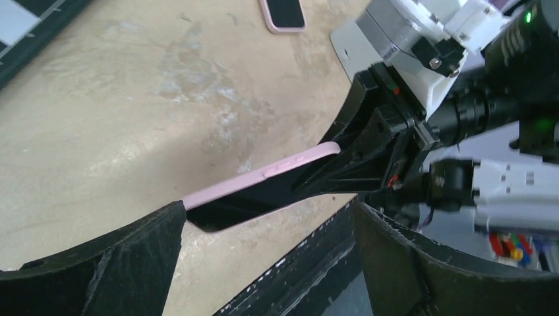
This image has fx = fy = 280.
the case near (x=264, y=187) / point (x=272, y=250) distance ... 191 millimeters.
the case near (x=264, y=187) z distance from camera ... 234 millimeters.
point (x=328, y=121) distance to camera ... 483 millimeters.
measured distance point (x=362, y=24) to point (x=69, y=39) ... 290 millimeters.
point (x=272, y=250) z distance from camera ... 395 millimeters.
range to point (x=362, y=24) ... 165 millimeters.
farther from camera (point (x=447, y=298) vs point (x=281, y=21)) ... Point (x=281, y=21).
